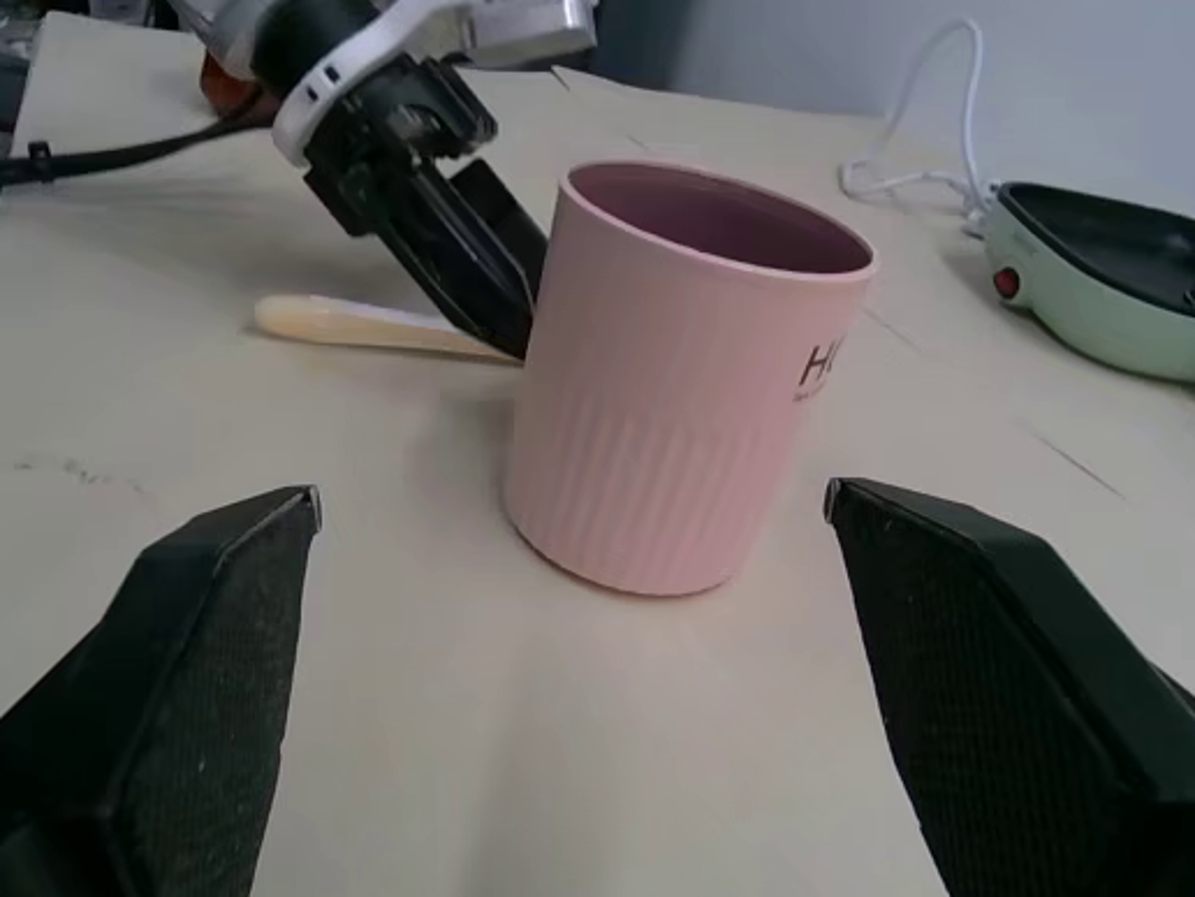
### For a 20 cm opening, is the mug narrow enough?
yes

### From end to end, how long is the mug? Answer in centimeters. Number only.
11.7

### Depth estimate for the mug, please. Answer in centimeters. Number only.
20.0

